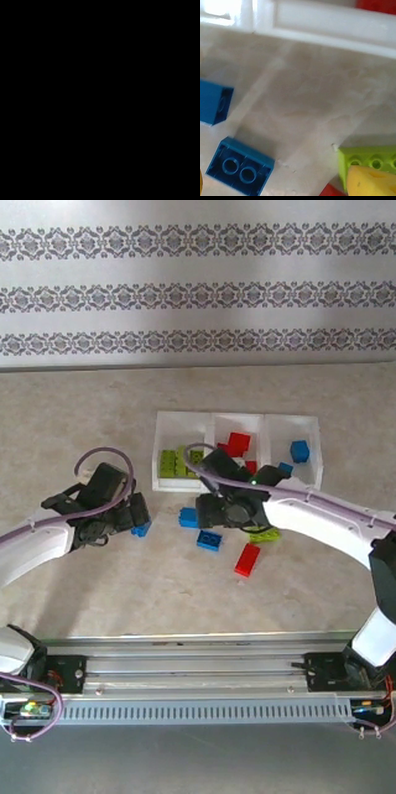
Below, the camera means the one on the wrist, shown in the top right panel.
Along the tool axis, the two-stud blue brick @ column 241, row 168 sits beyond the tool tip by 54 millimetres.
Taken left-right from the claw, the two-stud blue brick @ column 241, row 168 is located 27 millimetres left.
